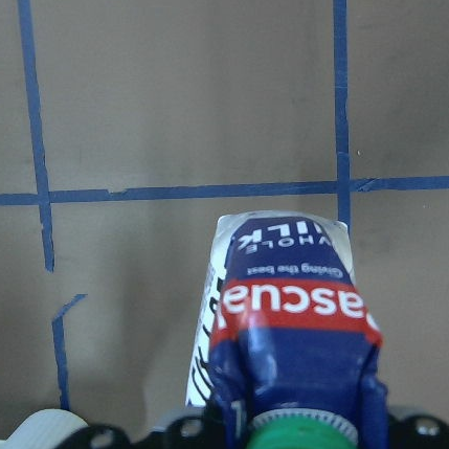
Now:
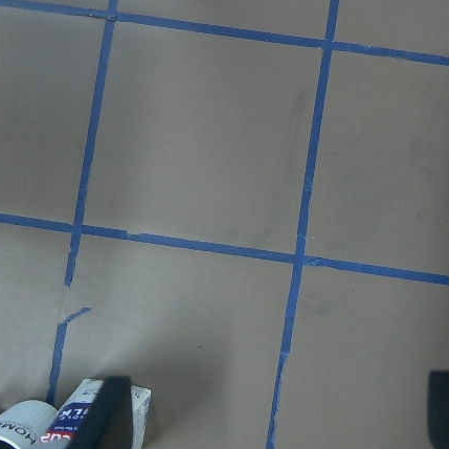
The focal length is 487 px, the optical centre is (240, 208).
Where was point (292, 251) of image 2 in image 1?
[333, 177]
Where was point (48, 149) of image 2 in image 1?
out of view
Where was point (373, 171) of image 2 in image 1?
[432, 40]
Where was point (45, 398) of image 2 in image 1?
[59, 404]
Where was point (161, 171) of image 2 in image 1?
[134, 99]
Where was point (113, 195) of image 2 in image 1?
[79, 145]
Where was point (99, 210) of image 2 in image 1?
[66, 169]
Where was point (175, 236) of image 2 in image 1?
[171, 184]
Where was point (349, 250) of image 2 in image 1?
[411, 161]
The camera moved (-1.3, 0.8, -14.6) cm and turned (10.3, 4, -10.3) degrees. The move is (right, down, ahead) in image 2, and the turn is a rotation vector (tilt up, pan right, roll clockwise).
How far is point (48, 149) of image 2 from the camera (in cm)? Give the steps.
In image 1: out of view, so can't triangulate
Depth ≈ 53.9 cm
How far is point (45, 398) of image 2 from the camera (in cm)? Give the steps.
In image 1: (59, 404)
Lens distortion: small
Without the rotation = (59, 404) rotated by (-10.3, -4, 10.3) degrees = (-45, 478)
Shift in x = -45 - 45 = -90 px
Pixels from centre = -45 - 240 = -285 px
Depth = (focal length · move right - pixels from centre · move ahead) / shift = (487 · (-1.3) - (-285) · (-14.6)) / (-90) = (-633.1 - 4161) / (-90) = -4794.1 / (-90) = 53.3 cm
